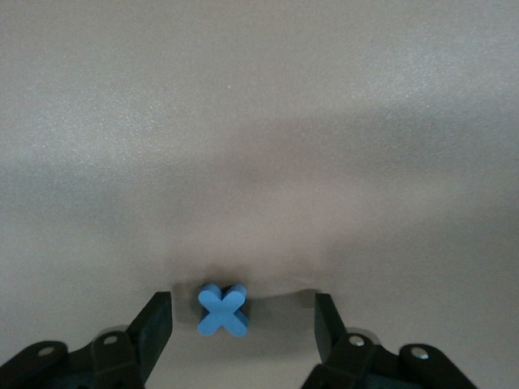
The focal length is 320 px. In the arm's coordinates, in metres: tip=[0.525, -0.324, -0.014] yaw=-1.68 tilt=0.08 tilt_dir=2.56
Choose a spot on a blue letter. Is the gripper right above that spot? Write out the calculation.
Blue letter: pixel (221, 309)
Going straight down, the gripper lands at: (242, 316)
Error right in the picture ≈ -0.008 m
Error up in the picture ≈ 0.011 m
Picture right, in the arm's axes = (cos(yaw), sin(yaw)) = (cos(-1.68), sin(-1.68)) = (-0.109, -0.994)
Picture up, in the arm's axes = (-sin(yaw), cos(yaw)) = (0.994, -0.109)
Move = error right × picture right + error up × picture up = -0.008 × (-0.109, -0.994) + 0.011 × (0.994, -0.109) = (0.012, 0.007) m
New position = tip + move = (0.525, -0.324) + (0.012, 0.007) = (0.537, -0.317) m
Length of the move = √(0.012² + 0.007²) = 0.014 m
Lined up (within 0.02 m)? 0.014 < 0.02, so yes
